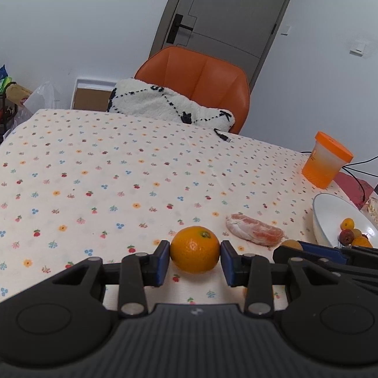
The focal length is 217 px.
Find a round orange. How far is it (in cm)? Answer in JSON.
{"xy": [195, 249], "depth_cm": 14.3}
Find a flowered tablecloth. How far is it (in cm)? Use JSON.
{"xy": [96, 180], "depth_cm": 22.9}
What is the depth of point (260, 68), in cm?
154.0
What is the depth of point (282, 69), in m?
1.31
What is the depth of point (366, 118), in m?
0.77
